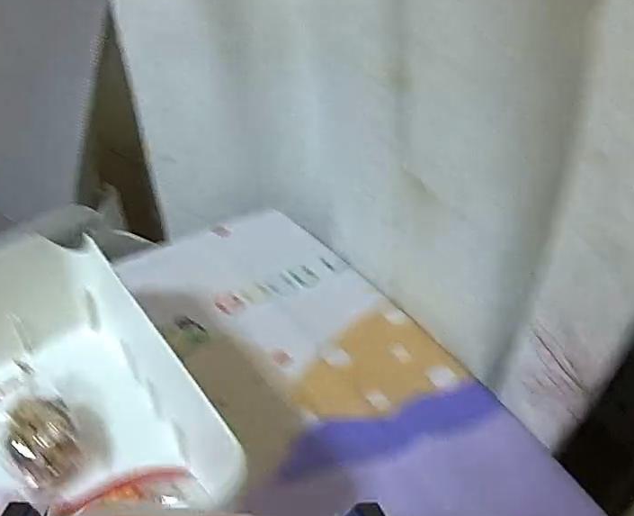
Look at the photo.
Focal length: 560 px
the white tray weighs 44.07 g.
How much distance lies between the cartoon tablecloth at (506, 449) and the spot at pixel (633, 455), point to point? 8.4 cm
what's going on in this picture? a white plastic tray with a clear-wrapped item and a red-edged packet in it sits on a colorful printed surface, next to a pale hanging cloth.
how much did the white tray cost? i can't tell the price from a photo.
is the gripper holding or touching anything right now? it doesn't look like it's clearly holding anything, only dark tips show at the bottom edge.
how far away is the cartoon tablecloth at (506, 449) from the camera in this shot 29.5 cm
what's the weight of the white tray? it weighs 44.07 g.
